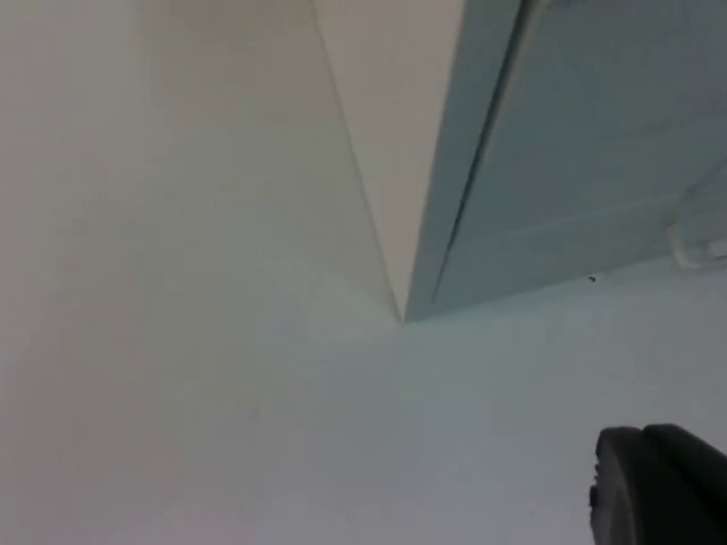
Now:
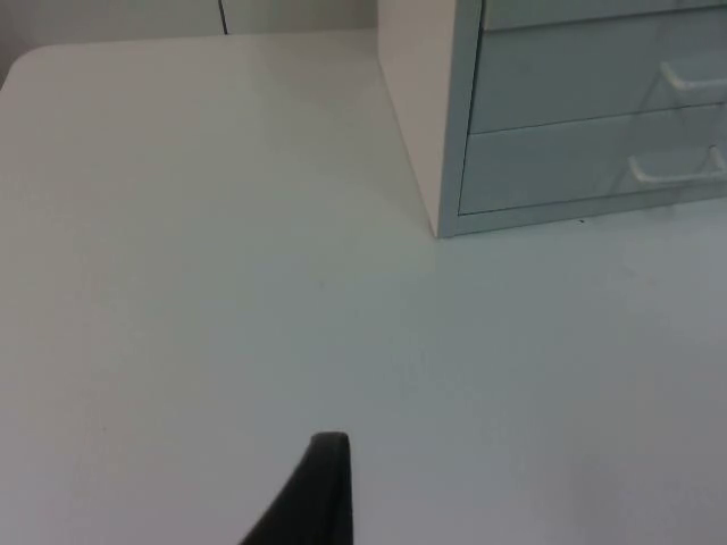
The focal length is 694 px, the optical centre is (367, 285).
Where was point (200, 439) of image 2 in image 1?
out of view
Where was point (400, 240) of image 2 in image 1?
[357, 325]
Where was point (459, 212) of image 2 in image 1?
[433, 301]
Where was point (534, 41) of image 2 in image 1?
[551, 164]
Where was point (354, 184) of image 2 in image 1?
[291, 231]
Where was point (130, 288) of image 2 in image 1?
[3, 437]
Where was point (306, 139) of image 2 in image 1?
[219, 152]
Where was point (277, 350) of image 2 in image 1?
[208, 524]
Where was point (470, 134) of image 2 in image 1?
[450, 248]
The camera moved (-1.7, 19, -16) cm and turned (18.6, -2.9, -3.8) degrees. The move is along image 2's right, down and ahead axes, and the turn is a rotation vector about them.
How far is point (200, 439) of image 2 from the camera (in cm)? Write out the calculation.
Same point in image 1: out of view, so can't triangulate
Depth by eye ~ 43.4 cm
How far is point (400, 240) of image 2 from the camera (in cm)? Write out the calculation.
Same point in image 1: (357, 325)
Lens distortion: small
Corrected for the turn = (357, 325) rotated by (-18.6, 2.9, 3.8) degrees = (382, 564)
Shift in y = 564 - 240 = 324 px
Pixels from centre = 564 - 285 = 279 px
Depth = (focal length * move down - pixels from centre * move ahead) / shift = (694 * 19 - 279 * (-16)) / 324 = (13186 - (-4464)) / 324 = 17650 / 324 = 54.5 cm
